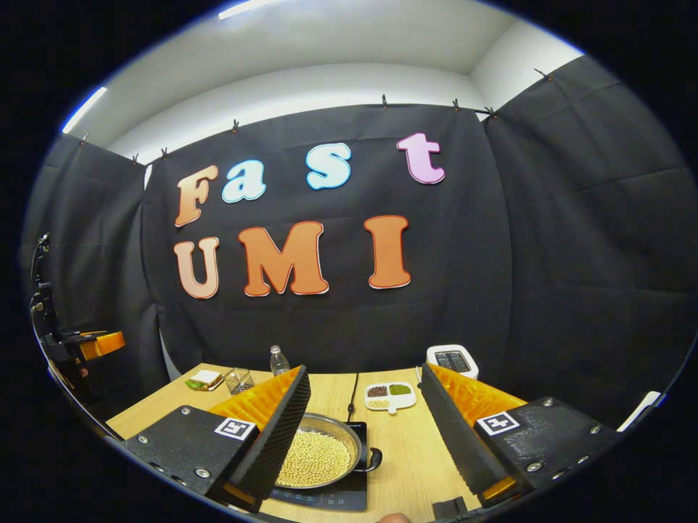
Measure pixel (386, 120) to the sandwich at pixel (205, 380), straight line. 142.9cm
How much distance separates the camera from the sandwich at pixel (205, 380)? 65.7cm
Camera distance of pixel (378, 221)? 83.4cm
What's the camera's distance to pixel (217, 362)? 85.2cm
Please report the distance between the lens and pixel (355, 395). 63.9cm
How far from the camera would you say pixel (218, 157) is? 82.9cm
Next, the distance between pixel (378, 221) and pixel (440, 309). 44.3cm
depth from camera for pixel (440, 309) 80.9cm
